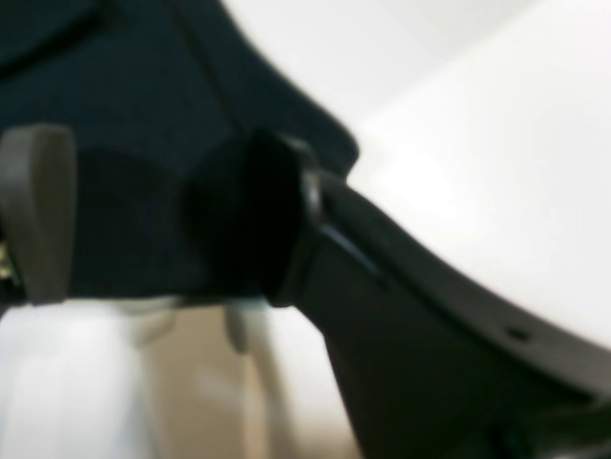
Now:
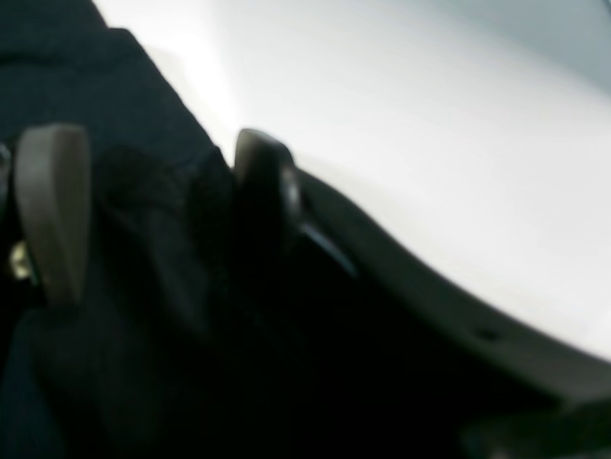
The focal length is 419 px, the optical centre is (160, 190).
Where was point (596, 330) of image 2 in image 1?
[467, 66]
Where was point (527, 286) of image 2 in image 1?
[421, 36]
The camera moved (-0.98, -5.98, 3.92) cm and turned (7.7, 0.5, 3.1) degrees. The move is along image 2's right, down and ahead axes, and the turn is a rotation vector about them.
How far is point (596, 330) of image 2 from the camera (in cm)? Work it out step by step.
In image 1: (467, 66)
Lens distortion: too large to triangulate
Depth ≈ 9.8 cm
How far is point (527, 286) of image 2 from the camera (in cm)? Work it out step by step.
In image 1: (421, 36)
Lens distortion: small
With the camera's turn undone = (421, 36) rotated by (-7.7, -0.5, -3.1) degrees = (399, 85)
Parallax in y = 85 - 286 = -201 px
Pixels from centre = 85 - 190 = -105 px
Depth = (focal length · move down - pixels from centre · move ahead) / parallax = (419 · (-5.98) - (-105) · 3.92) / (-201) = (-2505.62 - (-411.6)) / (-201) = -2094.02 / (-201) = 10.4 cm
